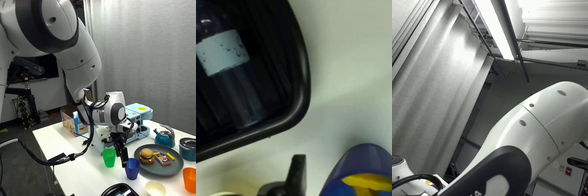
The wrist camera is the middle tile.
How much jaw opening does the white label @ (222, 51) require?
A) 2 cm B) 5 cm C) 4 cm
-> C
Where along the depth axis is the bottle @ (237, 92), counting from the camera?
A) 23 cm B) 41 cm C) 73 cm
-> A
